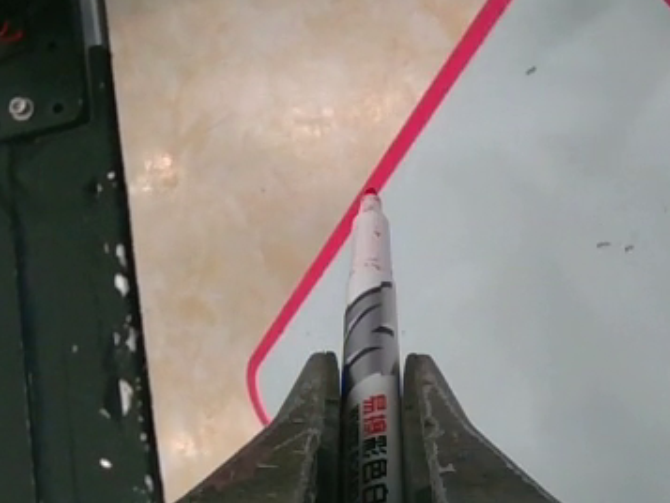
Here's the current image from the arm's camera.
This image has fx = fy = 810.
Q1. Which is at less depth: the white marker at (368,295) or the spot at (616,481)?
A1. The white marker at (368,295)

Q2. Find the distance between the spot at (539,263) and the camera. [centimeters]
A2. 24.9 centimeters

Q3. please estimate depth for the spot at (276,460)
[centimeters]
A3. 9.4 centimeters

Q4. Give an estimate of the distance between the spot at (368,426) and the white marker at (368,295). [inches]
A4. 1.9 inches

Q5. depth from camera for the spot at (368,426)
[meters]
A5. 0.105 meters

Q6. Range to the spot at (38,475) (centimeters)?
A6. 43.8 centimeters

